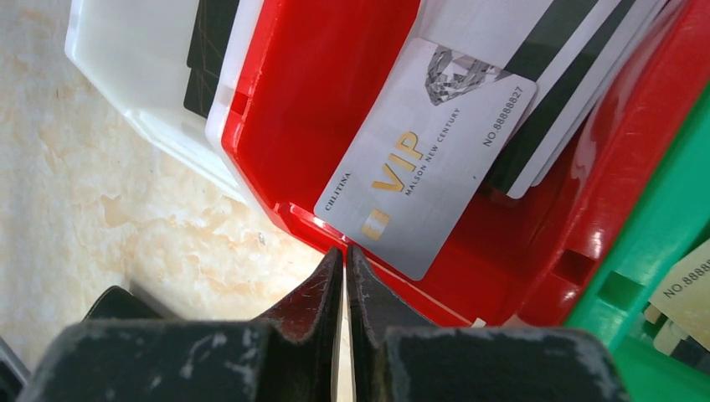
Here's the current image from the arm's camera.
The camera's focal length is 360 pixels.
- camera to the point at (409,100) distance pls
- About 14 centimetres from the camera.
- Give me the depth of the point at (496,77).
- Roughly 14 centimetres.
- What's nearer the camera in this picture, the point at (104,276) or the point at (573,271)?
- The point at (573,271) is closest.
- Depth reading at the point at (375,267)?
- Close to 14 centimetres.
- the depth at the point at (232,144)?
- The depth is 13 centimetres.
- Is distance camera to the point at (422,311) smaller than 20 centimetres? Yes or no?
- Yes
